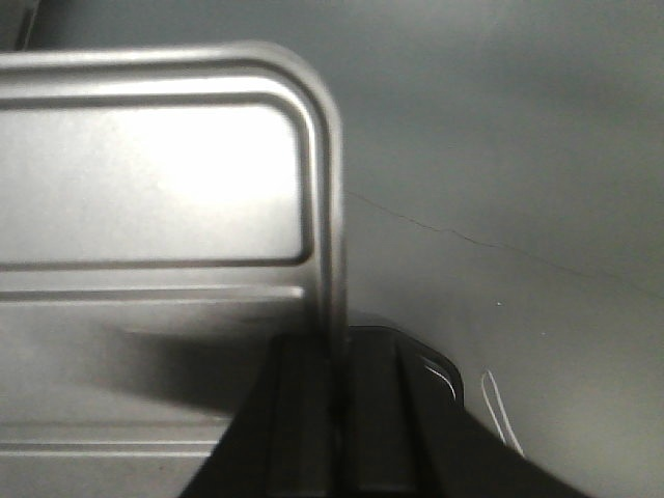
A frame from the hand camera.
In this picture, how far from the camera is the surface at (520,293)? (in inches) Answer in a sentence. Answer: The camera is separated from the surface at (520,293) by 38.1 inches.
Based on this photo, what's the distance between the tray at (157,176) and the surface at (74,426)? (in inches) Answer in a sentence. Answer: Measured point to point, the tray at (157,176) and the surface at (74,426) are 3.0 inches apart.
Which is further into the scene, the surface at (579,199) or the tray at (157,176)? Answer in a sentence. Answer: Out of the surface at (579,199) and the tray at (157,176), the one further from the camera is the surface at (579,199).
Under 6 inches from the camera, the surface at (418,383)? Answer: yes
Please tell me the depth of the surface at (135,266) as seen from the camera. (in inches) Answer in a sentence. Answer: The camera is separated from the surface at (135,266) by 4.6 inches.
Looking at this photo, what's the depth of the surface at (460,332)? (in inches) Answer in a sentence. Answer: Relative to the camera, the surface at (460,332) sits at a depth of 38.8 inches.
